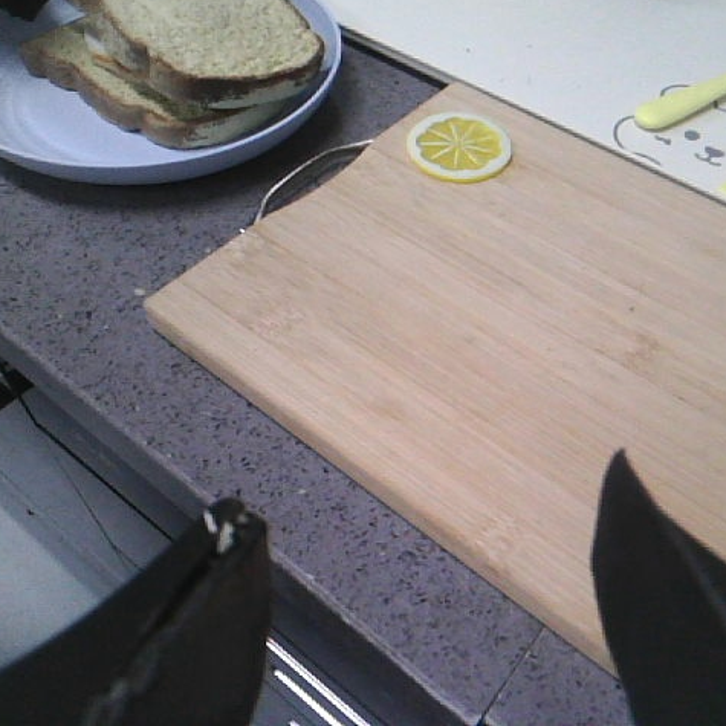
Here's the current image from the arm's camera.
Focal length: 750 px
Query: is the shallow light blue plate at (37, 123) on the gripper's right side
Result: no
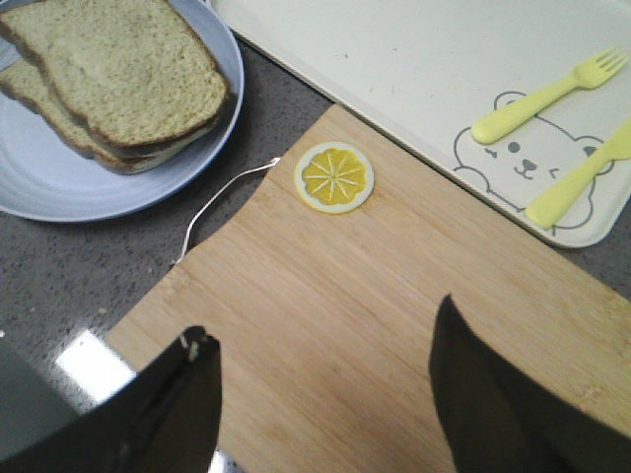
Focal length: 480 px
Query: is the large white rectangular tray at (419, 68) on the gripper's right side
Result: yes
